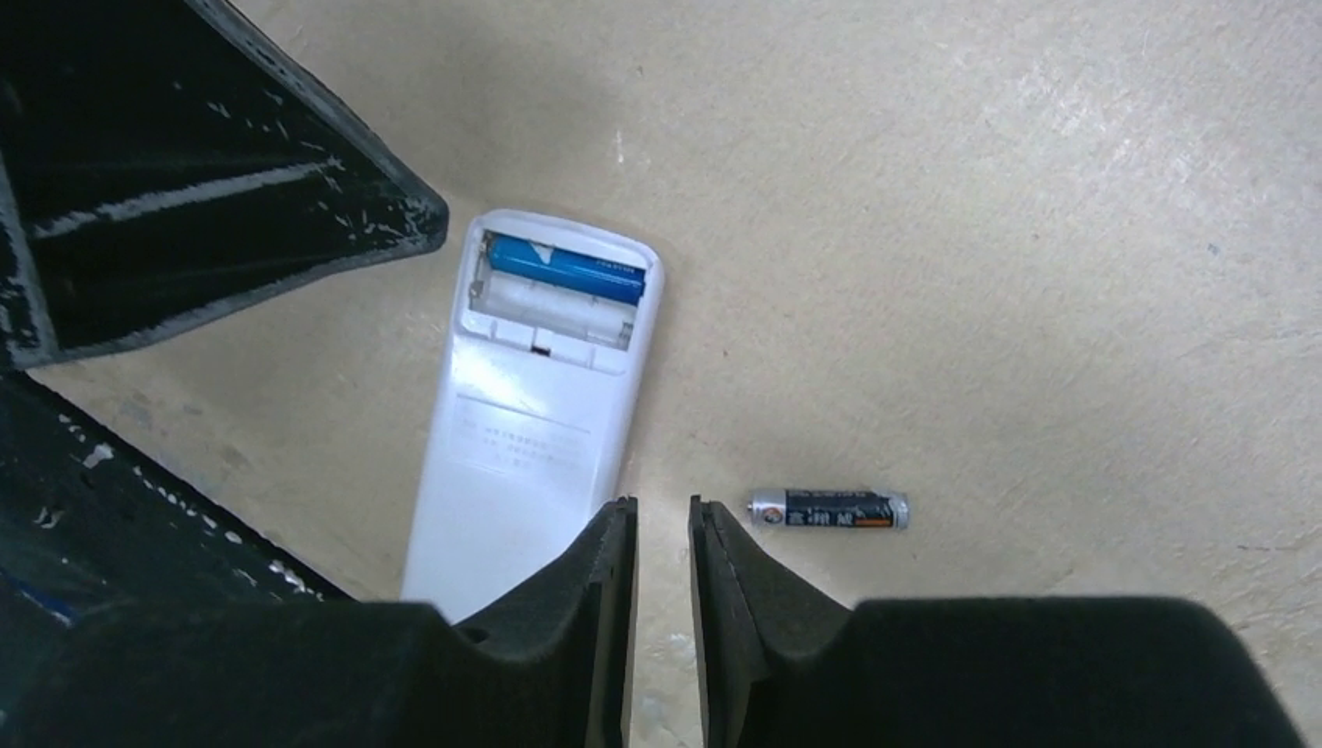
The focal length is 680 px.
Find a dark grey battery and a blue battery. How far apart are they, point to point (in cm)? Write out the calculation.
Dark grey battery: pixel (791, 507), depth ~ 18.4 cm
Blue battery: pixel (585, 273), depth ~ 17.5 cm
Gap in the image plane ~ 8.3 cm
Depth gap = 18.4 - 17.5 = 0.9 cm
Distance = sqrt(gap in the image plane**2 + depth gap**2) = sqrt(8.3**2 + 0.9**2) = 8.3 cm
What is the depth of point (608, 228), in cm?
18.7
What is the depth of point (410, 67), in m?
0.187
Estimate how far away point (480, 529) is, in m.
0.188
